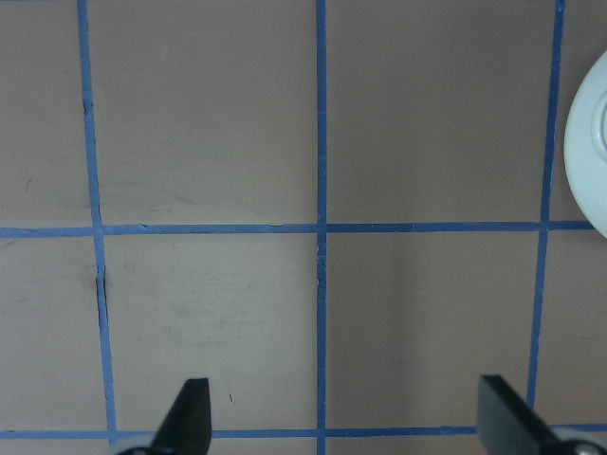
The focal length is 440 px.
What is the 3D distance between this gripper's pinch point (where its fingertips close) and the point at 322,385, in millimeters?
360

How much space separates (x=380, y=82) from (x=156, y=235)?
0.938 feet

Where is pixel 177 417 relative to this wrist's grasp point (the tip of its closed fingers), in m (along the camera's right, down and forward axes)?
(-0.047, -0.006, -0.041)

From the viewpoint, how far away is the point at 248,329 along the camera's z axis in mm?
489

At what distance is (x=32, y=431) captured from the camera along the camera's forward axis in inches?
19.84

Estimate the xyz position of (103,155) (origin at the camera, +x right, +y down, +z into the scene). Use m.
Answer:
(-0.214, -0.074, 0.460)

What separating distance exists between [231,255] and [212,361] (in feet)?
0.408

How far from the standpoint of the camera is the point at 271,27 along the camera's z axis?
0.443 meters

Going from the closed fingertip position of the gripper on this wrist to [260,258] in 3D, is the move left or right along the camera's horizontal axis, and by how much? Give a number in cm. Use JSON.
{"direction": "left", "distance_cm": 6.3}

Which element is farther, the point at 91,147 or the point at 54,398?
the point at 54,398

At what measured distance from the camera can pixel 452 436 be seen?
50.9 cm

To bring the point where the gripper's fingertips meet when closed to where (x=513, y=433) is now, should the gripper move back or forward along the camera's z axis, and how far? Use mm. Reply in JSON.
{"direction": "back", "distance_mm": 41}

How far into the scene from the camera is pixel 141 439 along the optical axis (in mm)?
507

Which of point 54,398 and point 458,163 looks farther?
point 54,398

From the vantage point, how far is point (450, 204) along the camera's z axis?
470 mm

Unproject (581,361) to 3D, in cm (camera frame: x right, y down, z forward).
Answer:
(31.2, 15.4, 49.7)

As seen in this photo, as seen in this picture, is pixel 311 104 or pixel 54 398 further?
pixel 54 398

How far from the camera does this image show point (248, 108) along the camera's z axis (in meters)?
0.454

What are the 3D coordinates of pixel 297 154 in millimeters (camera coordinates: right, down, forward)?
(-11, -76, 461)

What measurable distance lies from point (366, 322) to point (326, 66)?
0.911 ft

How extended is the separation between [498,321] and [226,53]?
41.1 centimetres

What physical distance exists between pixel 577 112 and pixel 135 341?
0.522m

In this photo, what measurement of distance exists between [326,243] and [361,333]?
110mm

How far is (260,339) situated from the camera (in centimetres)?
49.0

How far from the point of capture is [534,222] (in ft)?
1.554
